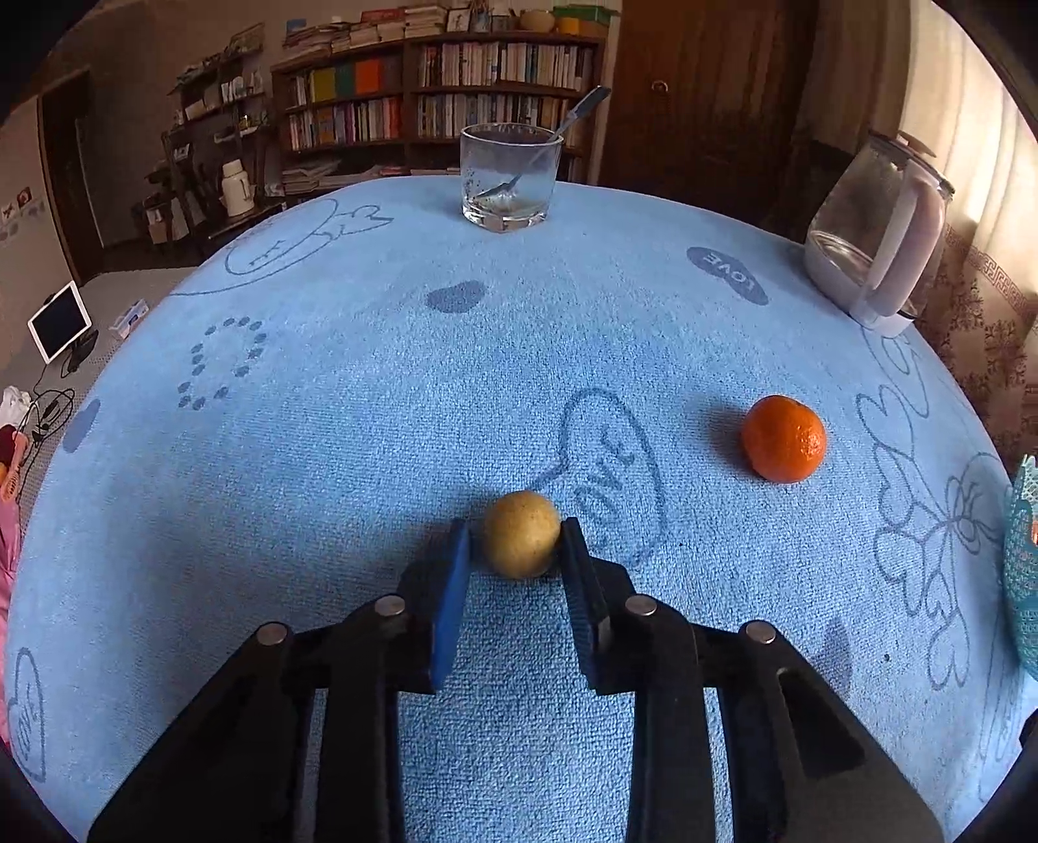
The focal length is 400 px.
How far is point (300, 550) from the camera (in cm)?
11.4
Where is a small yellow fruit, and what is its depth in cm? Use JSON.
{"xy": [520, 525], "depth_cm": 11.0}
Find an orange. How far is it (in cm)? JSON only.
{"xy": [784, 434], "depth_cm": 13.0}
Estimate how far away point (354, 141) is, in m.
1.49
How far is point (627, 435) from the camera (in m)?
0.16
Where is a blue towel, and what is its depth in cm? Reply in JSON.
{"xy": [376, 364], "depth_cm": 16.7}
